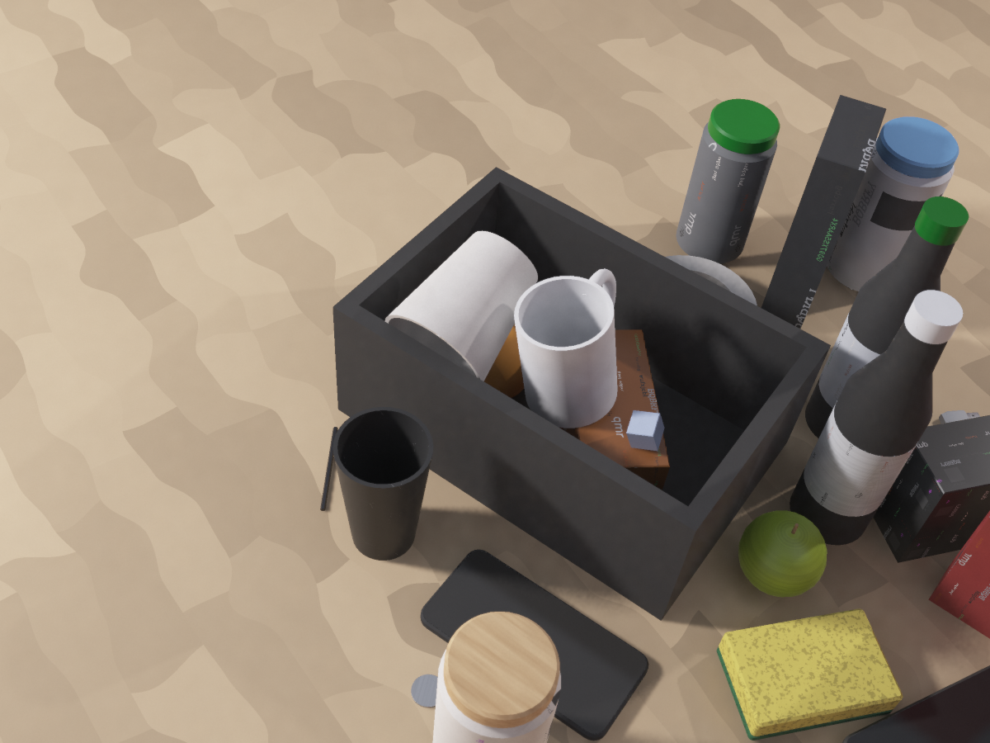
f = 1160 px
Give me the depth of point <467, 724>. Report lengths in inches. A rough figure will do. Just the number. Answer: 25
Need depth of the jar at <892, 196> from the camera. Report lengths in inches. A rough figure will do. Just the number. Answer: 38
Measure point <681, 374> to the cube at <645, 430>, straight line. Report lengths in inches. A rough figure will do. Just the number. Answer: 6
